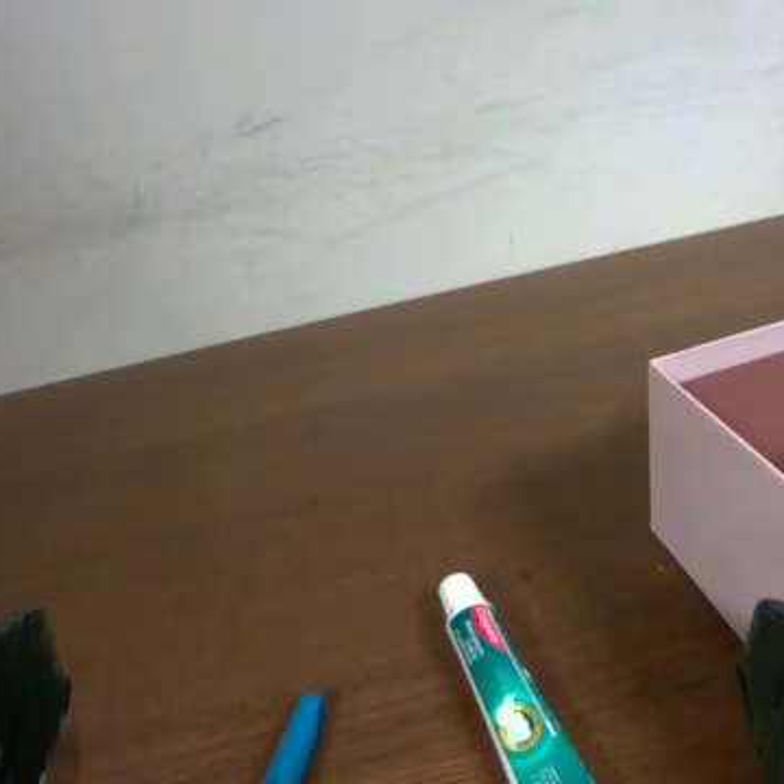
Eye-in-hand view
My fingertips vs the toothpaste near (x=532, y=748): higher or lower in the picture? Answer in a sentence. In the picture, the fingertips appear higher than the toothpaste near (x=532, y=748).
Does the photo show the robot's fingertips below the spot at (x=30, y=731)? No.
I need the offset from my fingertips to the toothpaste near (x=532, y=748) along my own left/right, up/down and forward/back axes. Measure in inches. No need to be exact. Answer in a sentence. It's 2 inches to the right, 5 inches down and 3 inches forward.
